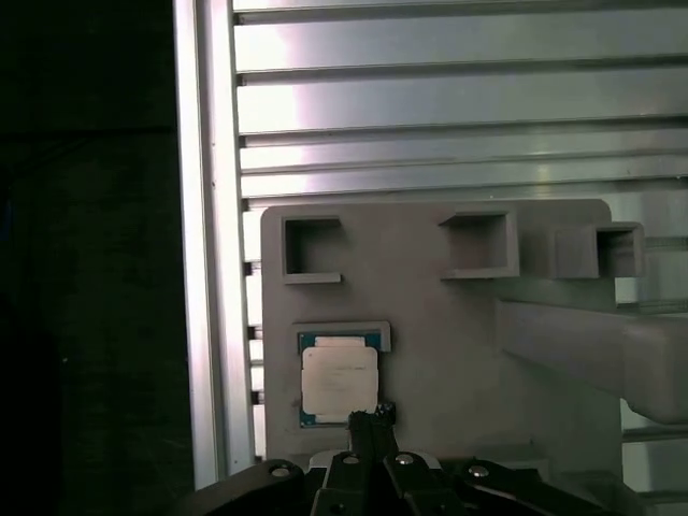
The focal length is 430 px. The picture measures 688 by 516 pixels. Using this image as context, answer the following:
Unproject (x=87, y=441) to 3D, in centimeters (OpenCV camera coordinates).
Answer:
(-65.5, 45.6, 108.2)

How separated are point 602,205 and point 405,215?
12.5 cm

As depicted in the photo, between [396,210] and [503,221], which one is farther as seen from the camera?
[396,210]

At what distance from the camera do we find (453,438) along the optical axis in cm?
25.8

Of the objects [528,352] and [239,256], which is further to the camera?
[239,256]

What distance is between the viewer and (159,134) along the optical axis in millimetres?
1103

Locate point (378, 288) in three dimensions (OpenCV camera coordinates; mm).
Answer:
(22, 15, 260)

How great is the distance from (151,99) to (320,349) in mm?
1096

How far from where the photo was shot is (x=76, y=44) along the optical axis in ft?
3.622

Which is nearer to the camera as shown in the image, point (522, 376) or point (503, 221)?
point (503, 221)

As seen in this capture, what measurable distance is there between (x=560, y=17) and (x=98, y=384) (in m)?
1.214

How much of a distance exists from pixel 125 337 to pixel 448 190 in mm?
1059

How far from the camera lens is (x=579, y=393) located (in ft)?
0.856

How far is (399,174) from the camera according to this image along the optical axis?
0.882ft

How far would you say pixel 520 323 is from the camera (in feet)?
0.753

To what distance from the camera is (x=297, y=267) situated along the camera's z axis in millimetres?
251

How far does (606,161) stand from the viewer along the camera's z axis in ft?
0.891
